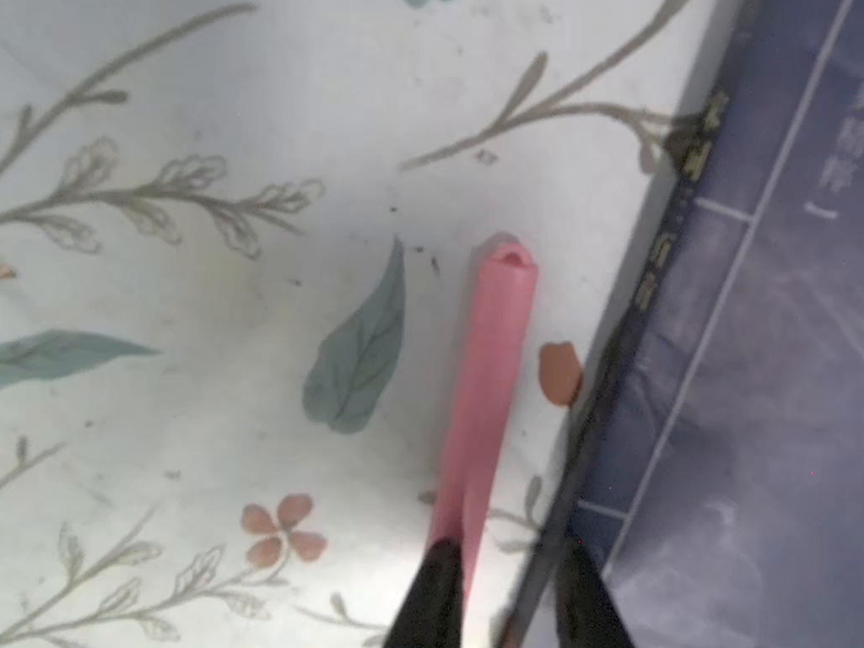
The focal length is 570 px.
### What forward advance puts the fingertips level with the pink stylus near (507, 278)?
1.4 cm

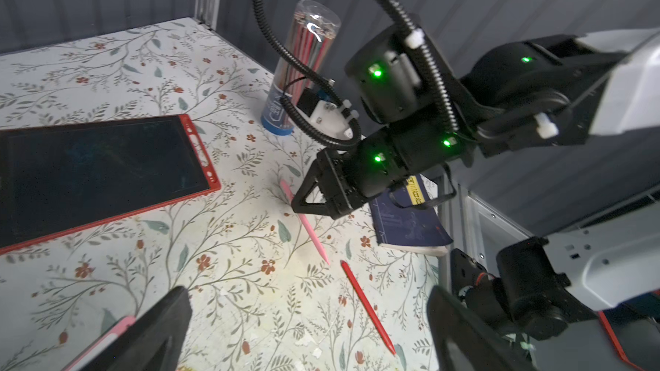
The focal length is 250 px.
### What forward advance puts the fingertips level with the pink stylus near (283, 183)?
27.5 cm

